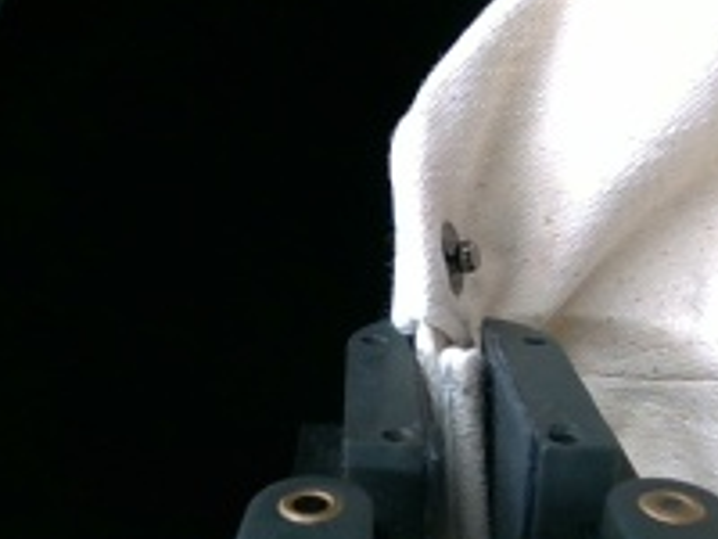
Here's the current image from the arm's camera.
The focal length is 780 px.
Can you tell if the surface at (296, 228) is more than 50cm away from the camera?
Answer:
Yes.
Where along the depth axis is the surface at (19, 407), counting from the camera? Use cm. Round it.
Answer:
105cm.
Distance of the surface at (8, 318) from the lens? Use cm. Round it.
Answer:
104cm.
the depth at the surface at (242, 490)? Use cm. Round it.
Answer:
121cm.
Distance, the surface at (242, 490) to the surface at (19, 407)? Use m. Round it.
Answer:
0.36m.
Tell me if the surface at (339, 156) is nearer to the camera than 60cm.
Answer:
No.
